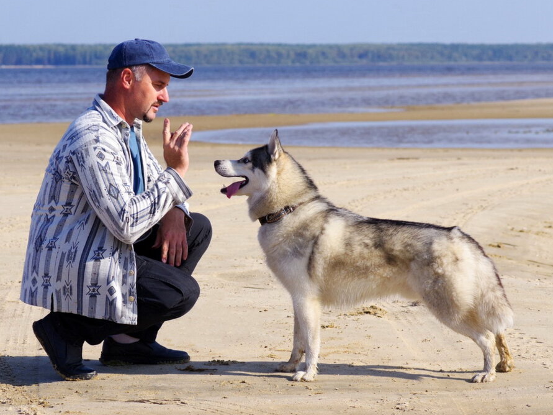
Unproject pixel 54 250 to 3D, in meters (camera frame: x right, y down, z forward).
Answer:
(-1.23, 0.24, 9.00)

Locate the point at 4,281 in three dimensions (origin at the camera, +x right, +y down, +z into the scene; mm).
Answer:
(-2416, 659, 14450)

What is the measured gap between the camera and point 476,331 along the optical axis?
9.83m

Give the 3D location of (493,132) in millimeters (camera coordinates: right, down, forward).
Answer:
(6791, -2365, 51200)

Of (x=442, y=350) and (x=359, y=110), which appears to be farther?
(x=359, y=110)

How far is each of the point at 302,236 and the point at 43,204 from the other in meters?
1.73

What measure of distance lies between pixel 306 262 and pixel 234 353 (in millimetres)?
1357

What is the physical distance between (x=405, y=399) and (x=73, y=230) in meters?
2.08

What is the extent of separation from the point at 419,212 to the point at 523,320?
28.4ft

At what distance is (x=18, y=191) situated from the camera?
2502 cm

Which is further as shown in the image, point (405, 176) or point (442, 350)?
point (405, 176)

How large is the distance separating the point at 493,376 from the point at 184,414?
2.15 meters

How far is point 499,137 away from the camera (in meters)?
47.4

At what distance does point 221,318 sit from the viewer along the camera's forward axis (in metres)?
12.5

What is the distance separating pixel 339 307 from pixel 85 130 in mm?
2245

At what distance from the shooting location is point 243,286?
14457 mm

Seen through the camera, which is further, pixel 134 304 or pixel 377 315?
pixel 377 315

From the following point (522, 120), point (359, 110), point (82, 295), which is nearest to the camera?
point (82, 295)

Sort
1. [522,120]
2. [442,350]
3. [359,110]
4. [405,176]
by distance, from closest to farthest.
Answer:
1. [442,350]
2. [405,176]
3. [522,120]
4. [359,110]

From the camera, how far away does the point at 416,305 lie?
43.3 ft

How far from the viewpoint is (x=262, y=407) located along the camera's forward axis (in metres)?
8.83

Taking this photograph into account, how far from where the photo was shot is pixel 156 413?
8553 mm

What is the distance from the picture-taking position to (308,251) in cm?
996
